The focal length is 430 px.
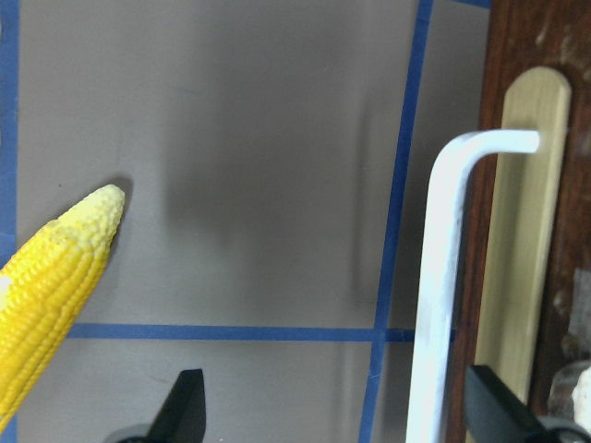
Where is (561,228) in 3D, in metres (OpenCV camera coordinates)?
(0.096, 0.002, 0.156)

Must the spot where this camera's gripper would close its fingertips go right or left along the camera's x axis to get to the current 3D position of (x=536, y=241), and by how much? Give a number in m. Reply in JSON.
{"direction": "right", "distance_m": 0.078}

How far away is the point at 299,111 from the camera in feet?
0.901

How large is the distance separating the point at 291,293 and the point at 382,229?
78 mm

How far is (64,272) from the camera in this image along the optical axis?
0.727 ft

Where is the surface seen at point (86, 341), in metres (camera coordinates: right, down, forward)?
(-0.134, 0.075, 0.271)

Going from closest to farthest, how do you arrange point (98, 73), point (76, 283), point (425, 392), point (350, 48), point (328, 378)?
point (425, 392), point (76, 283), point (98, 73), point (350, 48), point (328, 378)

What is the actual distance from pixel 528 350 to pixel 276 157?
0.178 metres

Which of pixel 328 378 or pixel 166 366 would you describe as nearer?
pixel 166 366

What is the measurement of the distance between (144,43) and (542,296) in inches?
9.49

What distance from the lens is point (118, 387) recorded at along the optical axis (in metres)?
0.280

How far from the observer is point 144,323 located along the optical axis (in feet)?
0.909

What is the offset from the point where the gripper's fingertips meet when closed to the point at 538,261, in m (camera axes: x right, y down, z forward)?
(0.078, -0.043, 0.001)

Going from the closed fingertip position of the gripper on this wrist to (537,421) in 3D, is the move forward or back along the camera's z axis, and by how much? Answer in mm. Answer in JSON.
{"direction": "back", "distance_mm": 49}

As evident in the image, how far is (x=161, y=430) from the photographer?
0.111m

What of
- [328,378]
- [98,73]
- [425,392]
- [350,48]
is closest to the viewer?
[425,392]

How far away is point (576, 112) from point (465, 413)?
0.374ft

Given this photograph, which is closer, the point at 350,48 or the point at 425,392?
the point at 425,392

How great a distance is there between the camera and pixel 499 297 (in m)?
0.178

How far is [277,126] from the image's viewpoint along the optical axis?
0.273m

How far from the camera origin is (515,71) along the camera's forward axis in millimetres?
176

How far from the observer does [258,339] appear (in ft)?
0.968

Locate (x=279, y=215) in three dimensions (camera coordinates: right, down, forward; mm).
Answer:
(-12, -5, 283)

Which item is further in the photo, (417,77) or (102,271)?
(417,77)

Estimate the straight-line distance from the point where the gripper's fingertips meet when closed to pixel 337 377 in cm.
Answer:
16.4

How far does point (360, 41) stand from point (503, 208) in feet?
0.508

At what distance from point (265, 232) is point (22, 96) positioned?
160 mm
